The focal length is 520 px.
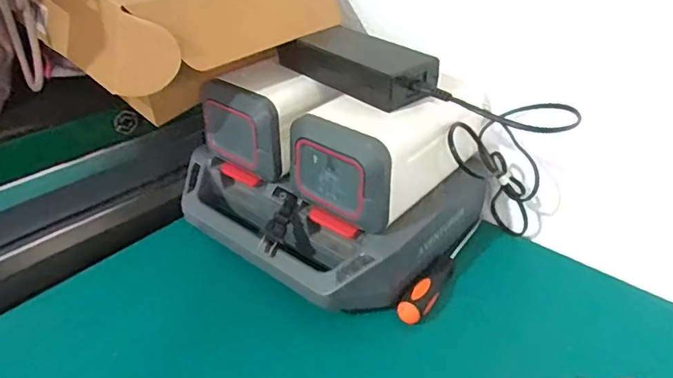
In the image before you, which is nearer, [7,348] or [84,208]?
[7,348]

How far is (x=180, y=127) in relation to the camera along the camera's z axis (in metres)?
0.667

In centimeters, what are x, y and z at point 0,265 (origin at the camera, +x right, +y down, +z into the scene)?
(-37.0, 8.4, 57.6)

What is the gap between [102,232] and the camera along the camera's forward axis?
652 mm

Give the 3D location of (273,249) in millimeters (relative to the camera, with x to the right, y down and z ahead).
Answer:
(-60, 58, 505)

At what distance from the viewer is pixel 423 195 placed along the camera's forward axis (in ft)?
1.698

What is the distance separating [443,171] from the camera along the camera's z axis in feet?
1.757

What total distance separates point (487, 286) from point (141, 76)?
0.437 metres

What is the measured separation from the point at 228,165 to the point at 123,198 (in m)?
0.163

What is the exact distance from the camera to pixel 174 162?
68.9 cm

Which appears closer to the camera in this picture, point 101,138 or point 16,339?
point 16,339

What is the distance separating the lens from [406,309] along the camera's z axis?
0.482m

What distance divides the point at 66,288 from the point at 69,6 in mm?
290

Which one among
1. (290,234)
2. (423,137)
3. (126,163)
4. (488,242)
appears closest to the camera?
(423,137)

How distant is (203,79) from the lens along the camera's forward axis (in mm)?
549

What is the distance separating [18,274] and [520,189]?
0.564 metres

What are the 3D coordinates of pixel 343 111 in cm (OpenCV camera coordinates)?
(0.6, -7.2, 48.0)

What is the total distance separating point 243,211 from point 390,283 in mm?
204

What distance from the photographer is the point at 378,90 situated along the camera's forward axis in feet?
1.779

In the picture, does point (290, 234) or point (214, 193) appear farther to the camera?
point (214, 193)

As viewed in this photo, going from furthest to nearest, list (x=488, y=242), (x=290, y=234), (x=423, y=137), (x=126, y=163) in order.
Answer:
(x=126, y=163), (x=488, y=242), (x=290, y=234), (x=423, y=137)

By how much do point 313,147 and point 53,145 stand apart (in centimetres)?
34.6

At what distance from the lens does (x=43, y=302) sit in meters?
0.531
